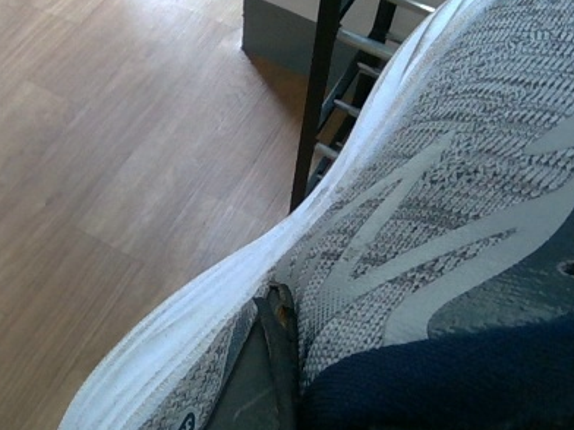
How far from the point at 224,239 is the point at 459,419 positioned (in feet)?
2.304

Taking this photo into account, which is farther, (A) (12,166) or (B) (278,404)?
(A) (12,166)

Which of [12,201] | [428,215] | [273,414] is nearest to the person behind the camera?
[273,414]

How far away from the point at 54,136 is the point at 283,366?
820 millimetres

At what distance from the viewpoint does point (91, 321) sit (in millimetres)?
692

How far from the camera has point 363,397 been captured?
0.069 metres

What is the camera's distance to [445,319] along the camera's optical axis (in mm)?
72

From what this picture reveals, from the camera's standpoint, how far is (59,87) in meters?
0.852

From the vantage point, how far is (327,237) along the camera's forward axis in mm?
100

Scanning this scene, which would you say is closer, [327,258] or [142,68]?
[327,258]

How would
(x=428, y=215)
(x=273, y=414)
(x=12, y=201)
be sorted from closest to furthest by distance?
(x=273, y=414)
(x=428, y=215)
(x=12, y=201)

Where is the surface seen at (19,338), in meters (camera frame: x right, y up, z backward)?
(-0.313, -0.145, -0.671)

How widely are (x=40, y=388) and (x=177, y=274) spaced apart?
0.203m

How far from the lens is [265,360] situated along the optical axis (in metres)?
0.074

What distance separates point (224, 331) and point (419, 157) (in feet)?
0.154

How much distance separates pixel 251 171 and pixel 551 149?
72.6 centimetres

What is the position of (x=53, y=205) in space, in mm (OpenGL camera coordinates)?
(-312, 12, -760)

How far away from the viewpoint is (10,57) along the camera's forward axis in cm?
86.7

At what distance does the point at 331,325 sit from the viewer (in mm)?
79

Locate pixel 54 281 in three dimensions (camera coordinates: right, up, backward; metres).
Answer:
(-0.288, -0.083, -0.710)

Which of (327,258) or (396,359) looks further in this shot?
(327,258)

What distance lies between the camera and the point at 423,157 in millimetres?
107
